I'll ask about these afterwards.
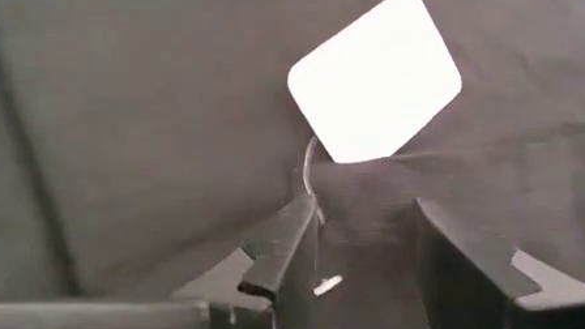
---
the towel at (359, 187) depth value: 12.8 cm
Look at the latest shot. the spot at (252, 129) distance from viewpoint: 12.9 cm
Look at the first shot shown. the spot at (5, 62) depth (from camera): 12.1 cm
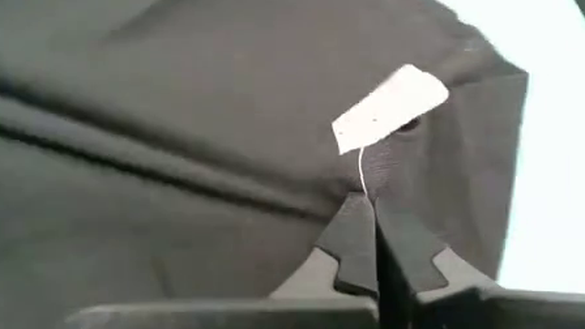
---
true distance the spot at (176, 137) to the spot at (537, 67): 20.8 cm
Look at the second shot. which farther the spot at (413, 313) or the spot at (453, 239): The spot at (453, 239)
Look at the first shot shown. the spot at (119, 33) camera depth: 13.1 cm
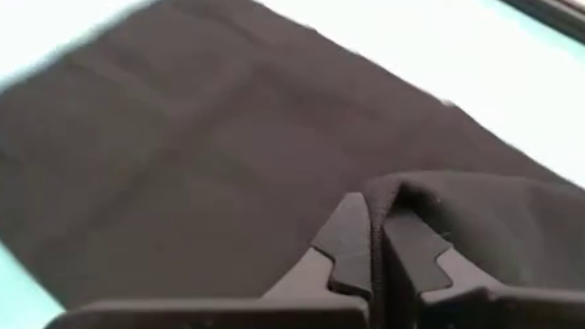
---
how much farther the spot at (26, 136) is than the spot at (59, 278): 4.5 cm
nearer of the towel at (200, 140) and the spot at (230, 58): The towel at (200, 140)
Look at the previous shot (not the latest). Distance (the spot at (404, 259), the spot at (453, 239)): 12.6 cm
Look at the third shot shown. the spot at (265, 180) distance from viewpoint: 25.0 cm
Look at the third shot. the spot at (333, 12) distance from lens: 34.1 cm
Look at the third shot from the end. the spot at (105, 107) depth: 12.4 cm
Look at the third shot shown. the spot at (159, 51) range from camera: 30.6 cm
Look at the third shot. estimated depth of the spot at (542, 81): 30.4 cm
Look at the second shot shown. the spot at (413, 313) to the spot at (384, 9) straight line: 19.2 cm
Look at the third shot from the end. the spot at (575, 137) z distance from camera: 15.3 cm
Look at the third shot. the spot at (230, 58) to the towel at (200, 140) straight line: 7.4 cm
